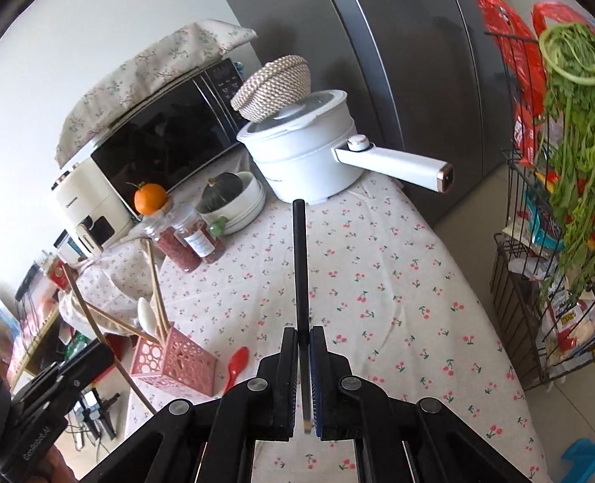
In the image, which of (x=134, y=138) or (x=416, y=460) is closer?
(x=416, y=460)

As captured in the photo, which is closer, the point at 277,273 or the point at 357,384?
the point at 357,384

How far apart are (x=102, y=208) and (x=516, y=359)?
1.10 meters

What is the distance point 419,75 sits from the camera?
44.1 centimetres

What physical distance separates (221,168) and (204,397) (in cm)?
61.5

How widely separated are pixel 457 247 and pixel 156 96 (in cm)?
91.2

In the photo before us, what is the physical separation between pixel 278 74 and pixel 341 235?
12.28 inches

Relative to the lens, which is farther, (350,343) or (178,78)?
(178,78)

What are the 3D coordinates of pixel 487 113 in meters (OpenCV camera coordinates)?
(0.621, -0.453, 0.600)

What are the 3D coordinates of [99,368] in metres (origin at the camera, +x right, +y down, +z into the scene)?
(-0.140, 0.083, 0.121)

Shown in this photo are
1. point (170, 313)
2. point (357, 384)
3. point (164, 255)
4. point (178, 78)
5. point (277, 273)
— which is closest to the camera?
point (357, 384)

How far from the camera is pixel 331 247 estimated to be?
1.361ft

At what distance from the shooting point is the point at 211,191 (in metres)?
0.53

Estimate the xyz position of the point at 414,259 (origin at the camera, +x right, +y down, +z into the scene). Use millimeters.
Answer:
(164, 22, 331)

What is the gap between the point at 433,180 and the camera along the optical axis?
293mm

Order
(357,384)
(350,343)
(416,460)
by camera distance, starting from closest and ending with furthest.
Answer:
(416,460), (357,384), (350,343)

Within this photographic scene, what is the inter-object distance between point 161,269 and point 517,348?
816 millimetres

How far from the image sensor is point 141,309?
11.28 inches

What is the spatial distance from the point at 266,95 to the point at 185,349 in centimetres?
42.8

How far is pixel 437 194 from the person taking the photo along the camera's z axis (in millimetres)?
658

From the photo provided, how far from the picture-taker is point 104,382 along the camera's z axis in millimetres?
822

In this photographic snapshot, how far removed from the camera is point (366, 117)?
22.00 inches

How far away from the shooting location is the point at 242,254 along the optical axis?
49.5 centimetres
